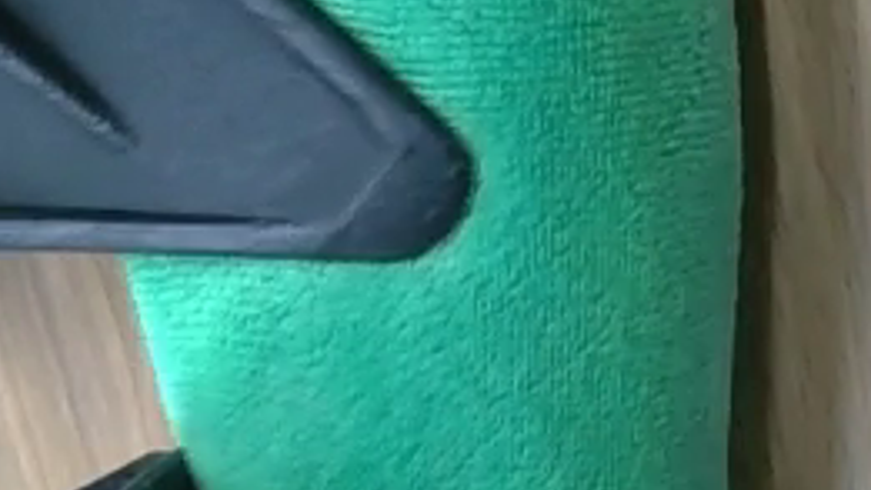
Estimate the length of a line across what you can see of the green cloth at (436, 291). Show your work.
Actual size: about 6.1 cm
Endpoints: (142, 315), (735, 267)
Size in the image = sqrt((735 - 142)^2 + (315 - 267)^2) = 595 px
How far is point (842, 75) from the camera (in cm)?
14.8
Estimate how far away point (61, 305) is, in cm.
24.0
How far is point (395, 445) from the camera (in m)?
0.127
